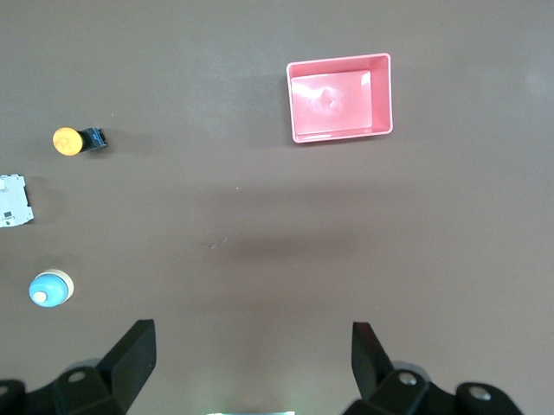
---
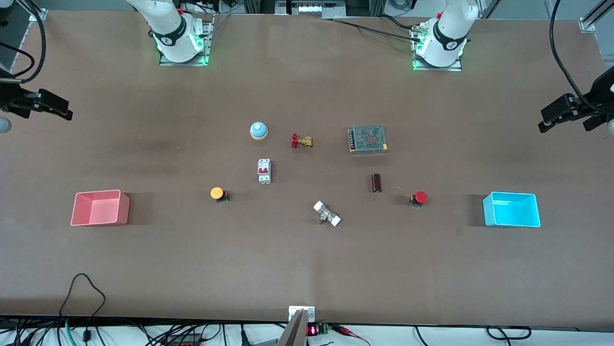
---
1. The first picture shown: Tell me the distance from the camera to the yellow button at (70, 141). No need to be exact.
46 cm
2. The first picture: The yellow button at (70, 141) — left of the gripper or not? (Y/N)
Y
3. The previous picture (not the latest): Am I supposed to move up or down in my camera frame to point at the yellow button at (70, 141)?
up
